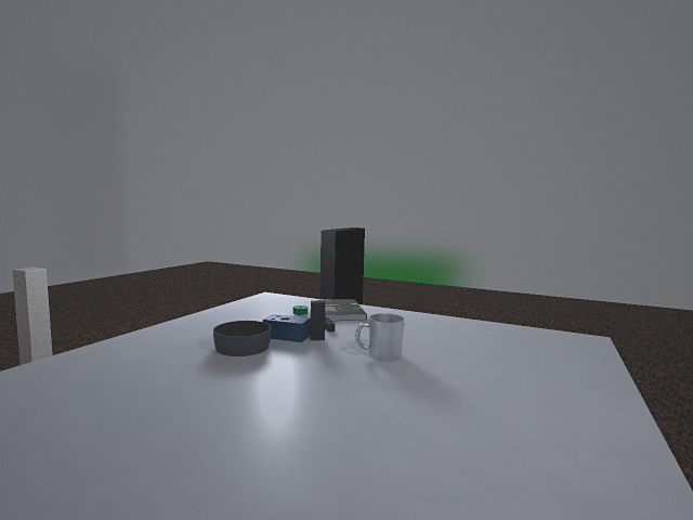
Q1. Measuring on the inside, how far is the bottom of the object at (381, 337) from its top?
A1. ~8 centimetres.

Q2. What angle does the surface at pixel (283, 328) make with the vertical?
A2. ~0°.

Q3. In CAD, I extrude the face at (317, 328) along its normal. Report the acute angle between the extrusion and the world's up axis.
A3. ~90°.

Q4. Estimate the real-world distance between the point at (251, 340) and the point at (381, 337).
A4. ~28 centimetres.

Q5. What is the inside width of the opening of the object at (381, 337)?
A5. ~7 centimetres.

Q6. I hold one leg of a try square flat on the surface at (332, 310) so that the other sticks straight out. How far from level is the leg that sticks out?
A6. ~88°.

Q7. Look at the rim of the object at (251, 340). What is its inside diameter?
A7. ~12 centimetres.

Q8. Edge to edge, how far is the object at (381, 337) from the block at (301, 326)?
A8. ~15 centimetres.

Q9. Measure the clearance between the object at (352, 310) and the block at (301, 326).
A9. ~14 centimetres.

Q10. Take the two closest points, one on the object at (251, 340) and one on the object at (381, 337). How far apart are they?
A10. ~19 centimetres.

